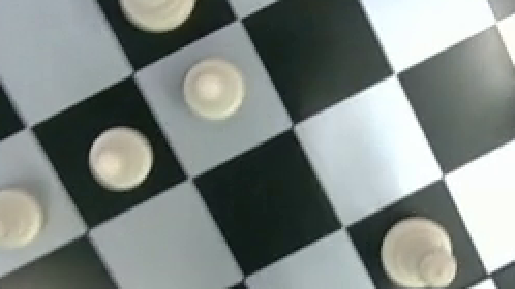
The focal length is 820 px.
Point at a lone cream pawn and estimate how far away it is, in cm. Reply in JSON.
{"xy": [416, 254], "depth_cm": 22.9}
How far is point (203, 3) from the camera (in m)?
0.21
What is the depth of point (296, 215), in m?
0.23
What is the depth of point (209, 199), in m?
0.22
